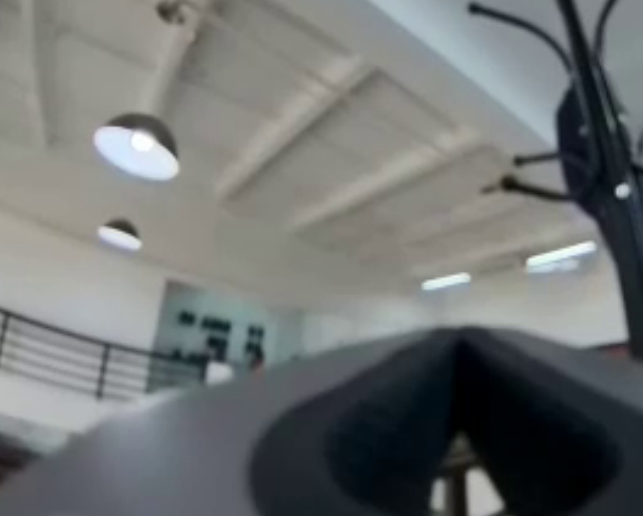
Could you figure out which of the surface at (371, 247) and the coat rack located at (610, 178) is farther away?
the surface at (371, 247)
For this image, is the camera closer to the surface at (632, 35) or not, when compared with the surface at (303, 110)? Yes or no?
yes
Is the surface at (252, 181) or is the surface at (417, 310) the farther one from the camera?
the surface at (417, 310)
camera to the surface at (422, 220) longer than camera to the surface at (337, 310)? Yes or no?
no
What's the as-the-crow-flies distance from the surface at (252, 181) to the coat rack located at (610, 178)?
about 18.7 ft
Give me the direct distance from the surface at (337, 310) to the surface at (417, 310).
about 6.5 ft
